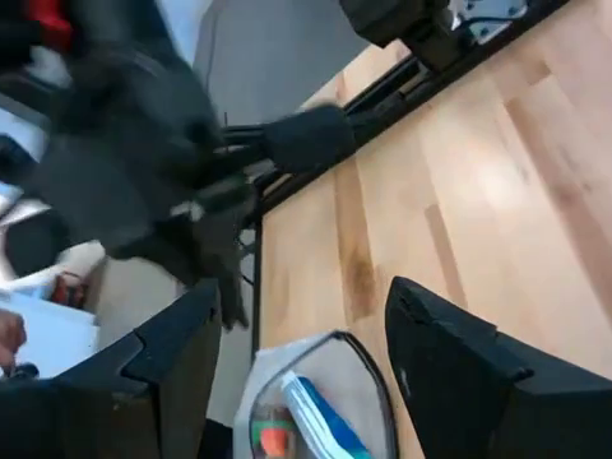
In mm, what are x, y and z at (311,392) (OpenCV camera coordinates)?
(5, 177, 453)

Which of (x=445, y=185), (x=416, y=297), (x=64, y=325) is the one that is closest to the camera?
(x=416, y=297)

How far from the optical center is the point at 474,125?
0.457 metres

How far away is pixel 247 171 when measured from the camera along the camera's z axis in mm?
212

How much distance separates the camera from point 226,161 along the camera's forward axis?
0.670ft

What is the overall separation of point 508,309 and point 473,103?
23.4cm

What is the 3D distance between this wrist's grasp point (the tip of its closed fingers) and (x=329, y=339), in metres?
0.392

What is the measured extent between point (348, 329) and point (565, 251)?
0.224 metres

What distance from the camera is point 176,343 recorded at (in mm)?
67

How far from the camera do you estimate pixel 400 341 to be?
95mm

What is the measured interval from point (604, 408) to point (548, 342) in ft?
1.063

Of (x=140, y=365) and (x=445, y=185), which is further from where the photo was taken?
(x=445, y=185)

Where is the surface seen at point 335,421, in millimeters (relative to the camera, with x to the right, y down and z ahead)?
(29, 194, 422)

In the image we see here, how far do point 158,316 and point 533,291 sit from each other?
1.132 ft

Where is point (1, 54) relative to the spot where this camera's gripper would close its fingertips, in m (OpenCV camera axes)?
(-0.118, -0.086, 0.039)

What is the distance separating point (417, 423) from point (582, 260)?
307 mm

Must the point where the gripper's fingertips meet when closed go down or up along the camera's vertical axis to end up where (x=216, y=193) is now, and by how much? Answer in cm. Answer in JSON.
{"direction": "up", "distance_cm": 3.6}

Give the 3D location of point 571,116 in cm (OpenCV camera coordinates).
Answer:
(23.4, -10.0, 38.3)

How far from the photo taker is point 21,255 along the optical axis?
0.663ft

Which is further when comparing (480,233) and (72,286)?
(72,286)

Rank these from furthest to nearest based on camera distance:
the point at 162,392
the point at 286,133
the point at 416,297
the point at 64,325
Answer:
1. the point at 64,325
2. the point at 286,133
3. the point at 416,297
4. the point at 162,392

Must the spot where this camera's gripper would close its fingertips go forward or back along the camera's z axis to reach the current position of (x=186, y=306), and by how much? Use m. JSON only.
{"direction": "back", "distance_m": 0.027}

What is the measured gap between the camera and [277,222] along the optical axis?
2.175 feet

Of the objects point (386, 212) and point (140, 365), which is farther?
point (386, 212)

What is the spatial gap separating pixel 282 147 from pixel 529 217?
0.893 feet

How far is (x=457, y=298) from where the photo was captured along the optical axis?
1.288ft

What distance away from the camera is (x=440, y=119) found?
1.630 feet
